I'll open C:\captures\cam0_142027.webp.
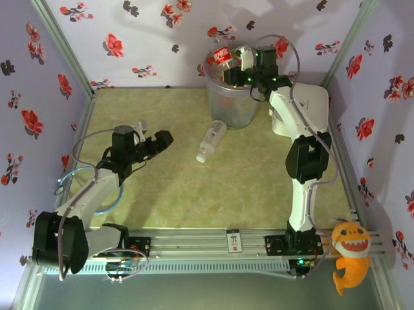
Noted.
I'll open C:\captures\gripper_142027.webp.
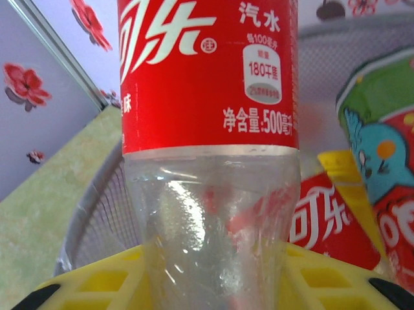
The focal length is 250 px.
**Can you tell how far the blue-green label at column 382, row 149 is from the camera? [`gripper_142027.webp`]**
116 millimetres, roughly.

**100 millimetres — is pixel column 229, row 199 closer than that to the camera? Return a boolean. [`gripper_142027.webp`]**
true

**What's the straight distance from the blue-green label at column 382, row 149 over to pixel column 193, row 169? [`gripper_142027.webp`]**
Looks like 98 millimetres.

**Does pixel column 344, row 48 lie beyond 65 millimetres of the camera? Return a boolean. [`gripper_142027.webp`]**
true

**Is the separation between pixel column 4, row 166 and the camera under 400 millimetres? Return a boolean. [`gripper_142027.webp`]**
false

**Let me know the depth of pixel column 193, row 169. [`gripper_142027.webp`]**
Maybe 67 millimetres.

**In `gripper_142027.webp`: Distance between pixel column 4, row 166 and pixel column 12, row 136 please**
Somewhere around 81 millimetres.

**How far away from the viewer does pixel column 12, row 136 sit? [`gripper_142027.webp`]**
That's 623 millimetres.

